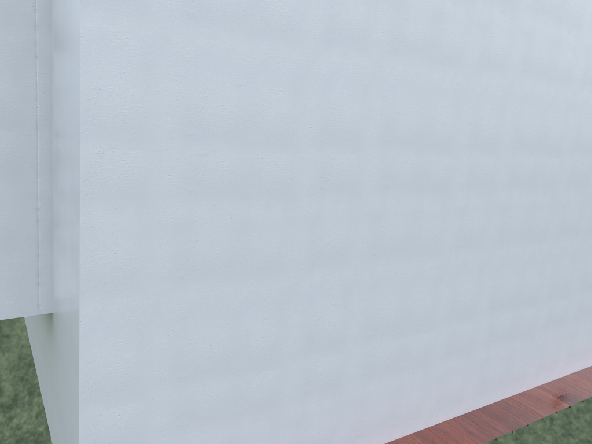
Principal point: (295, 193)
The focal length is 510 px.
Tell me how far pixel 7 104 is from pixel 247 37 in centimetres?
106

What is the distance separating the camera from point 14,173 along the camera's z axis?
7.14 feet

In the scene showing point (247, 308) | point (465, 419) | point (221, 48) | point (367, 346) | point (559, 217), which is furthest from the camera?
point (559, 217)

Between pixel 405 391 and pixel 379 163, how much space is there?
1.25 meters

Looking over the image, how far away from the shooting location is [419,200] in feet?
8.19

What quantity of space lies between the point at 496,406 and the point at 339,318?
4.75 ft

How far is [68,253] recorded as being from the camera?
6.25 ft

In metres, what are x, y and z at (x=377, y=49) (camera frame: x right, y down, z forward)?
(0.35, -0.62, 2.20)

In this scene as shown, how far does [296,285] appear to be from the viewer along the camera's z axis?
7.20 feet

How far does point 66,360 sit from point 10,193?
0.75 m

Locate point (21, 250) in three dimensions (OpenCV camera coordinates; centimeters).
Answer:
(-120, 25, 224)

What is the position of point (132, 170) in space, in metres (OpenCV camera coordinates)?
(-0.56, -0.08, 1.74)

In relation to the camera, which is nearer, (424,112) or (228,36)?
(228,36)

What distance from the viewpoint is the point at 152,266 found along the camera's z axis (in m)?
1.84

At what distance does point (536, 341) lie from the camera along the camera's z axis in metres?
3.28

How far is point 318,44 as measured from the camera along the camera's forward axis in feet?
6.70

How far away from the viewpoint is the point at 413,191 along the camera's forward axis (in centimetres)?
246

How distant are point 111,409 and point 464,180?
1926 millimetres

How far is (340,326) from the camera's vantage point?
7.77ft

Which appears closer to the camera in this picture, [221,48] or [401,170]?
[221,48]

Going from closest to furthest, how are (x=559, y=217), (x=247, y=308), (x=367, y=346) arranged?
(x=247, y=308) < (x=367, y=346) < (x=559, y=217)

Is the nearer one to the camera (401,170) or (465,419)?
(401,170)

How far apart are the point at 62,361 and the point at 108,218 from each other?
31.4 inches
